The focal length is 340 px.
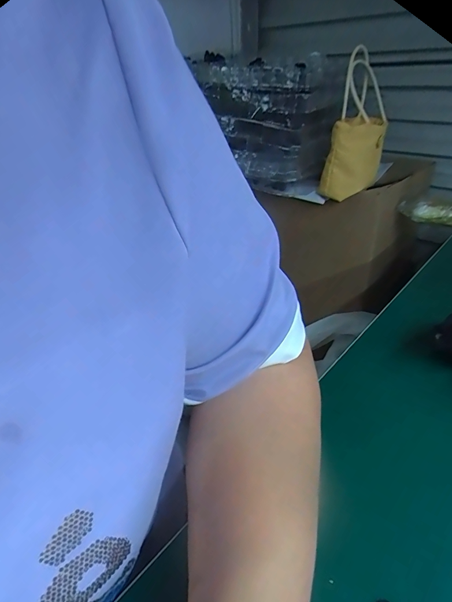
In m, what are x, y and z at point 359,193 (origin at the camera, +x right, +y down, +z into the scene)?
(0.259, -0.208, 0.663)

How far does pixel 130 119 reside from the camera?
13.5cm

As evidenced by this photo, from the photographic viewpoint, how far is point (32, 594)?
5.69 inches

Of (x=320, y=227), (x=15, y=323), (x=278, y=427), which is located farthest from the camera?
(x=320, y=227)

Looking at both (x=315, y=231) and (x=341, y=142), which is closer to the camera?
(x=341, y=142)

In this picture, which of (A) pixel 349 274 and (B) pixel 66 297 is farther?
(A) pixel 349 274

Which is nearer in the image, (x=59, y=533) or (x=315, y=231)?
(x=59, y=533)

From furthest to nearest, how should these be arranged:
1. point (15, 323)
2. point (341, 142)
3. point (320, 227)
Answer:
point (320, 227) > point (341, 142) > point (15, 323)

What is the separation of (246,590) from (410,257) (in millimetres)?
977

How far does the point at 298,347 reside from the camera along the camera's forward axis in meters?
0.254

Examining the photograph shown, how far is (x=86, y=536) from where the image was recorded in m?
0.153

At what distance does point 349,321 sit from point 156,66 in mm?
727

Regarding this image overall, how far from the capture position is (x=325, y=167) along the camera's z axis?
67.0 cm

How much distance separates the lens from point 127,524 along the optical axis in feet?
0.547

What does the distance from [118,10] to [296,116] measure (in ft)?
1.979

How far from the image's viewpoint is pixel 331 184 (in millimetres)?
670

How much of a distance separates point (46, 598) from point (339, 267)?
751 millimetres

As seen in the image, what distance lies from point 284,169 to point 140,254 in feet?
1.960

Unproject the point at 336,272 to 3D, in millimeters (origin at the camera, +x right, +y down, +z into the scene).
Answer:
(257, -67, 802)

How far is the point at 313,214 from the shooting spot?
740mm

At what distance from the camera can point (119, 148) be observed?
136mm

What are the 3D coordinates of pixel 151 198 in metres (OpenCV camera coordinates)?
(-0.031, -0.042, 0.141)

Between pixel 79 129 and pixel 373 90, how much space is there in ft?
2.445
